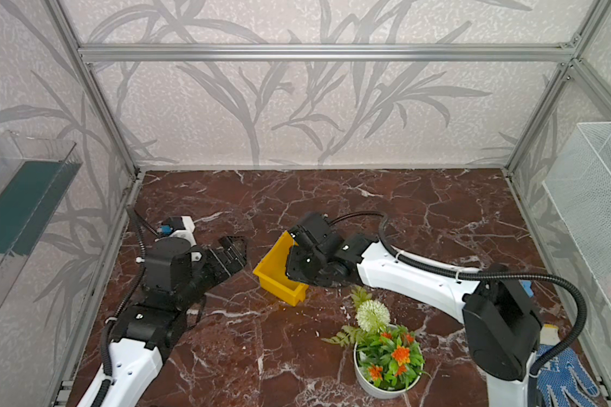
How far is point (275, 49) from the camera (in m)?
0.979
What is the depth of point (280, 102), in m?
1.099
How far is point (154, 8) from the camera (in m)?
0.901
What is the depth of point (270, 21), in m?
0.927
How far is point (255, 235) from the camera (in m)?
1.089
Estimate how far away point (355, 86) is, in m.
1.071
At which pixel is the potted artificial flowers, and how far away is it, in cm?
(389, 356), 68.5 cm
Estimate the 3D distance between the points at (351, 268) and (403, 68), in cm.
62.7
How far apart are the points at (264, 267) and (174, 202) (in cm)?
39.4
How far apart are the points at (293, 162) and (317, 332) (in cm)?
55.7
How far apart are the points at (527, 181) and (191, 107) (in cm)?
102.2
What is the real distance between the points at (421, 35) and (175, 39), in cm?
59.2
